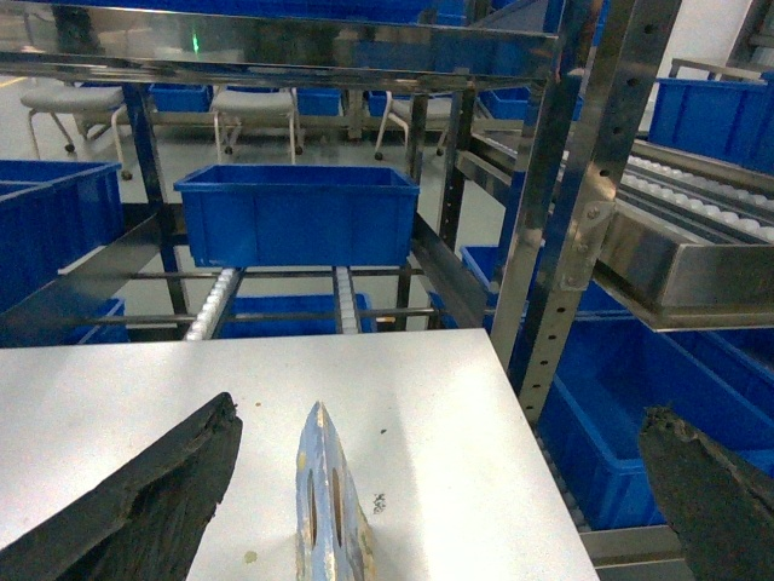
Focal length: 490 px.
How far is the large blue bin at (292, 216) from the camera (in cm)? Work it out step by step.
Actual size ≈ 44.9 cm
Edges: (185, 216), (413, 216)
Size in the image = 413 − 185 = 228 px
Distance = focal length × actual size / size in the image = 490 × 44.9 / 228 = 96.5 cm
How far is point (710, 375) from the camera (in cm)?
96.7
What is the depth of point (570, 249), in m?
0.62
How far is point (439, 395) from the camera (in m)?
0.53
